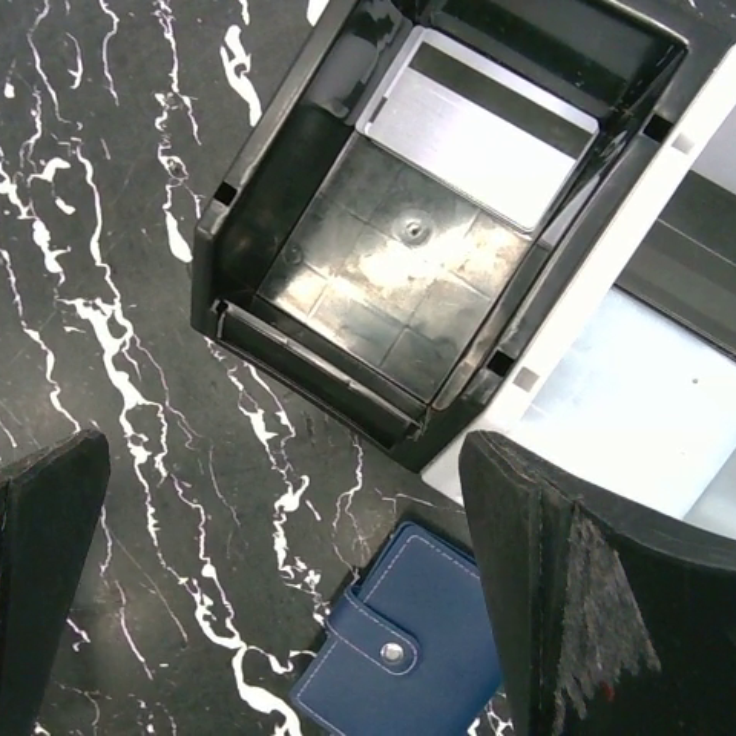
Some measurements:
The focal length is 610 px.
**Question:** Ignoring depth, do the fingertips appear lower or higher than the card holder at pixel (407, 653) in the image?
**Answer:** higher

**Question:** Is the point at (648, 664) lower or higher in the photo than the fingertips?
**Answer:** lower

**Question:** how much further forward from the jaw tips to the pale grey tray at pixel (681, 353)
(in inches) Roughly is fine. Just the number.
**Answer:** 3

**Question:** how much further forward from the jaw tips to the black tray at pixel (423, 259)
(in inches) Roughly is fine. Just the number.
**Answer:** 5

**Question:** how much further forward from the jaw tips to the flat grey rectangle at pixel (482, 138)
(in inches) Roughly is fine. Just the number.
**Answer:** 6

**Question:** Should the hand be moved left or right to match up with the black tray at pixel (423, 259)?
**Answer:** right

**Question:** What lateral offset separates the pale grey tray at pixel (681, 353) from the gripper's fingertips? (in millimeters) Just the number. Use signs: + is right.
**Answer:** 170

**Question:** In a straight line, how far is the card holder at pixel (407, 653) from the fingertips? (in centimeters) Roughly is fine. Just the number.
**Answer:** 16

